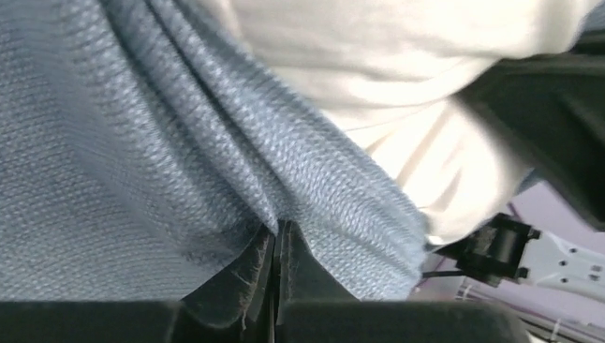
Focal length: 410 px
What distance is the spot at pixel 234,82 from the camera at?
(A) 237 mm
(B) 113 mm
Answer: B
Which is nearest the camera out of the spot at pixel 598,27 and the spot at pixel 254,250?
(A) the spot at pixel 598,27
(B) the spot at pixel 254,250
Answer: B
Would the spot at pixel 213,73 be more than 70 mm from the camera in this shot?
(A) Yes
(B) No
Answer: A
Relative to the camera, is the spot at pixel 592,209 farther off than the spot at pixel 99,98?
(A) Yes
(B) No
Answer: A
